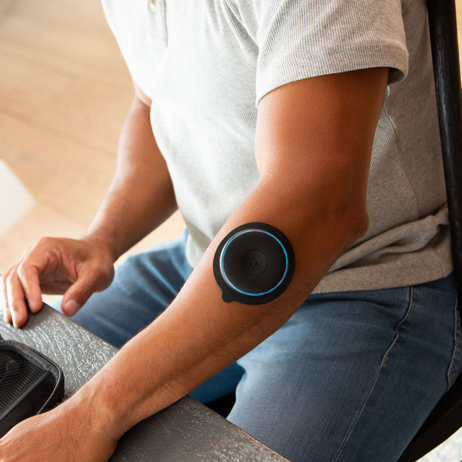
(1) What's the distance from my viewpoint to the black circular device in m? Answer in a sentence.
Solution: The black circular device is at a depth of 0.563 m.
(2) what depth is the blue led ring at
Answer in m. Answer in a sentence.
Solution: Relative to the camera, the blue led ring sits at a depth of 0.564 m.
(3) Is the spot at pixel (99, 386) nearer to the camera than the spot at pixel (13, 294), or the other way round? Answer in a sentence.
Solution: Of the spot at pixel (13, 294) and the spot at pixel (99, 386), the camera is closer to the spot at pixel (99, 386).
